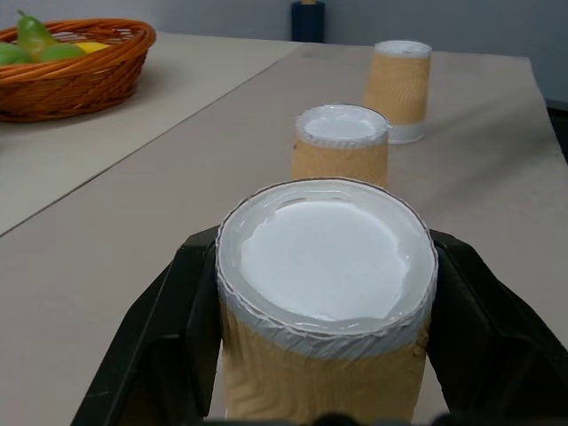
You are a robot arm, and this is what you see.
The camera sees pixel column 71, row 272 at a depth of 8.7 inches.
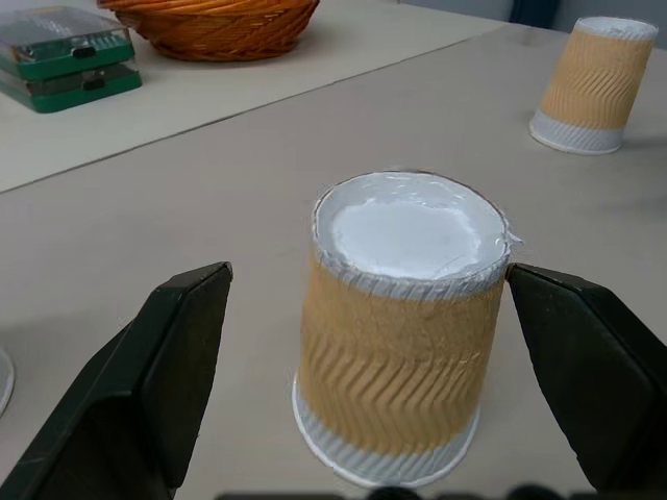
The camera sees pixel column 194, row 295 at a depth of 3.1 inches.
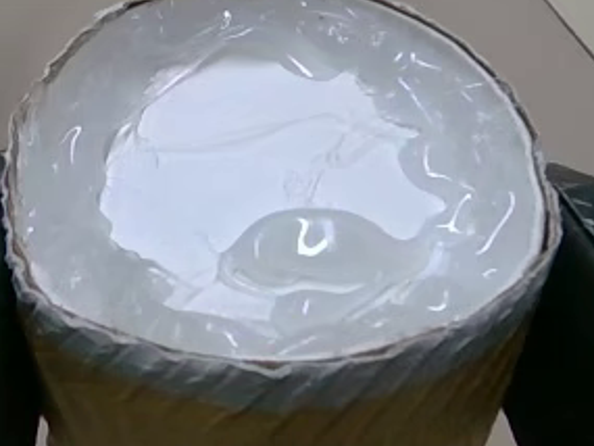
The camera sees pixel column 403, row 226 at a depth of 2.9 inches.
